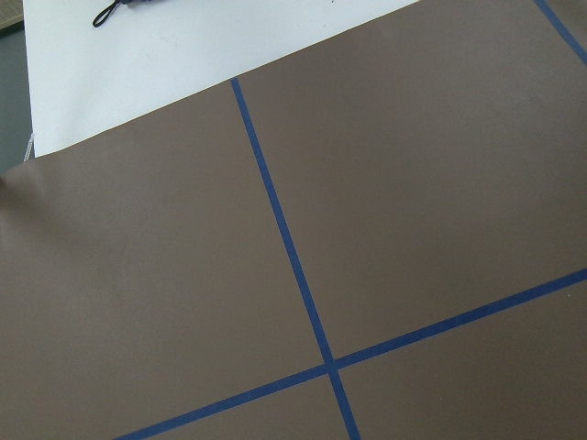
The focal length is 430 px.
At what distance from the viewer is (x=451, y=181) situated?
1.568ft

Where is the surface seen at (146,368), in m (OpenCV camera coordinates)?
(-0.164, 0.161, 0.472)

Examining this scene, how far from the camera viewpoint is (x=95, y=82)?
2.559 ft

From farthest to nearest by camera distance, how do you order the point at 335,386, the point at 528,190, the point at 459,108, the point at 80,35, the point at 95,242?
the point at 80,35
the point at 95,242
the point at 459,108
the point at 528,190
the point at 335,386

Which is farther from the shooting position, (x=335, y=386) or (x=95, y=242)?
(x=95, y=242)

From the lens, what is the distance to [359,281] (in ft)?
1.506

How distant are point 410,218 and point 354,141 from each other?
11.9 centimetres

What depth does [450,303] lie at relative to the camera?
1.421 ft

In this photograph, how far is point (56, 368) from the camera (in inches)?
19.43

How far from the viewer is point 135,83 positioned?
2.495 ft

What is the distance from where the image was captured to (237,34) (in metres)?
0.756

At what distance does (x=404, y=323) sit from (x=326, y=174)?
0.192m

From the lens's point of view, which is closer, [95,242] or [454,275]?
[454,275]

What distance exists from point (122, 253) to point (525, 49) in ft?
1.816

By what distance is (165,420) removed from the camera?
449mm

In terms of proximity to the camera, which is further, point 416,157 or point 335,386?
point 416,157

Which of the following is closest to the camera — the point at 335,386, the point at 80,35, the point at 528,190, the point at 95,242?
the point at 335,386

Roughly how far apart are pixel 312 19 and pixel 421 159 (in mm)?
384

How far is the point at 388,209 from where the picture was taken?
0.481m

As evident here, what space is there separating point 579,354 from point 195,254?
0.408m

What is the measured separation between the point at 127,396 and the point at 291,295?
0.690 ft

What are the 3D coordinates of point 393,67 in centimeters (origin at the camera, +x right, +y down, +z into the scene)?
(12.7, -19.9, 54.6)

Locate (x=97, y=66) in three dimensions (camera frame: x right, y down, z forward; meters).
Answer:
(-0.366, -0.291, 0.794)
